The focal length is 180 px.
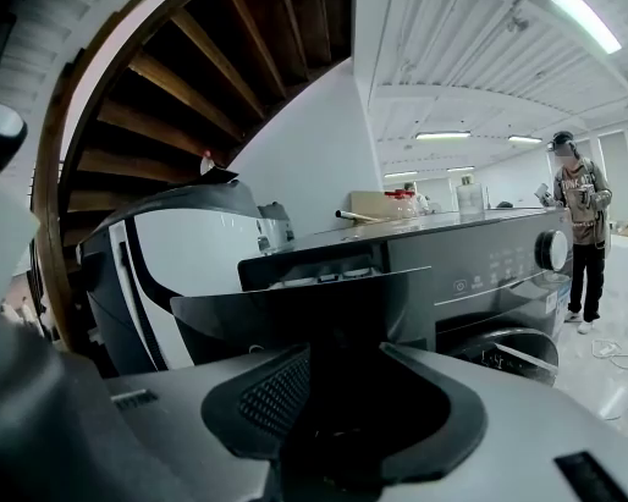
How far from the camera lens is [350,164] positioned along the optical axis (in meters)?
1.546

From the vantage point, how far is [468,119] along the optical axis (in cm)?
222.2

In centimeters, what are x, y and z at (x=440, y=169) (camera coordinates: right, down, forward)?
(339.9, -231.4, 410.8)

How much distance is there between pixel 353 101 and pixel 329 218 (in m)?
1.143

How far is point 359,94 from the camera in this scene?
1.423 m

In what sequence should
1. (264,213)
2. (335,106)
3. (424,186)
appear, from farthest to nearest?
(424,186) > (335,106) > (264,213)

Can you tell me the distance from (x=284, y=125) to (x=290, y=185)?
1.852ft

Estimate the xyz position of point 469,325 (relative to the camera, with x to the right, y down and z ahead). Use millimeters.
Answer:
(202, 99, 180)

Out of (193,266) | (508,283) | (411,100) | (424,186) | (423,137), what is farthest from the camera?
(424,186)

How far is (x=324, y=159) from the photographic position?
1.554m

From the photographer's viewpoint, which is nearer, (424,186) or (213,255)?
(213,255)

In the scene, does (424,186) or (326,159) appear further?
(424,186)

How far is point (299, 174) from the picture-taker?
62.74 inches

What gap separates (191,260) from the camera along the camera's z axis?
16.59 inches

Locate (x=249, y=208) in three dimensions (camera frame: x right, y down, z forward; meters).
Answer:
(-0.224, -0.148, 0.630)

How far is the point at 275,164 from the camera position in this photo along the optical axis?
1590 millimetres

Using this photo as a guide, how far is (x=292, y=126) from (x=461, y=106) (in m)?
2.799

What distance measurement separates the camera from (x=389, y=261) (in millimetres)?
197

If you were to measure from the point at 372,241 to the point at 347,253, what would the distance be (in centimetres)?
3.1

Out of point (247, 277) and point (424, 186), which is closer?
point (247, 277)

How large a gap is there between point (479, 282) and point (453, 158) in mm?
5555

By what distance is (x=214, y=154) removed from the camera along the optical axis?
4.714 ft

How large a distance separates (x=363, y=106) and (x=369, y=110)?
113.7cm
